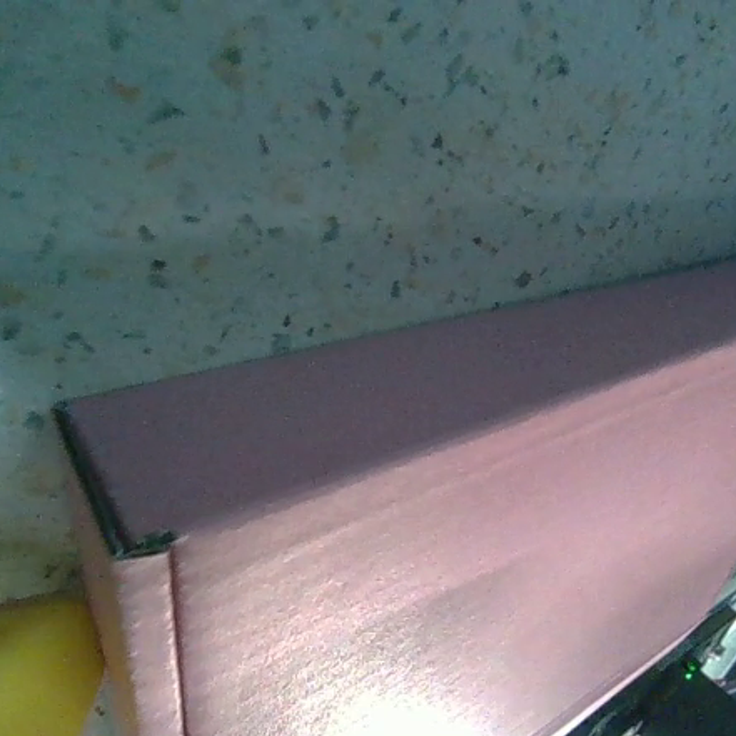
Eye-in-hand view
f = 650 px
1. I'm trying to aim at the paper box located at column 428, row 551 — tell me the sideways and up/down shift. [cm]
right: 0 cm, up: 1 cm
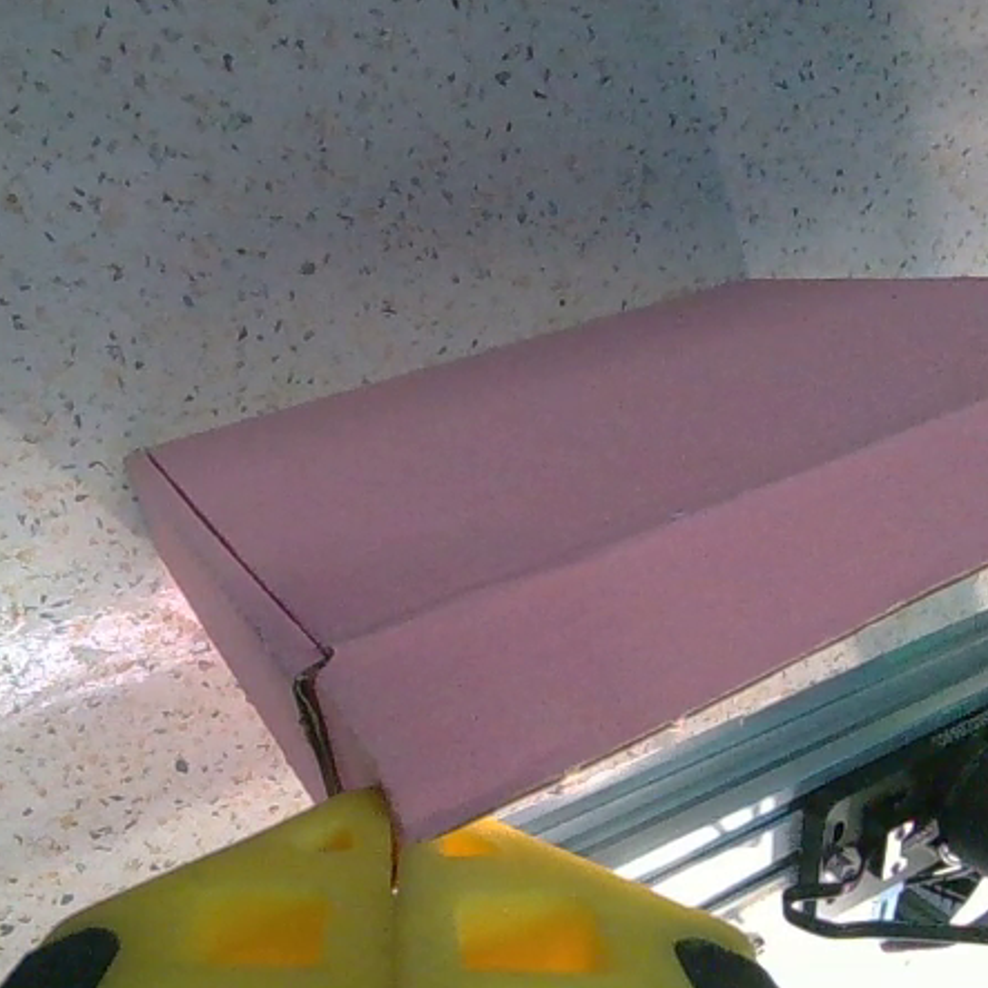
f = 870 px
2. I'm trying to aim at the paper box located at column 672, row 505 — tell me the sideways and up/down shift. [cm]
right: 4 cm, up: 2 cm
